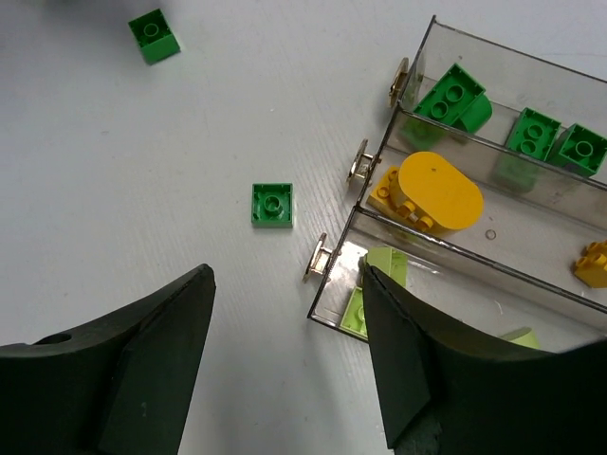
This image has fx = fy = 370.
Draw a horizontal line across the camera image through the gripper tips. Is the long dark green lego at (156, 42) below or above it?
above

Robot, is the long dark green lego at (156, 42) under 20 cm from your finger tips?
no

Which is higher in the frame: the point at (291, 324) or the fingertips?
the fingertips

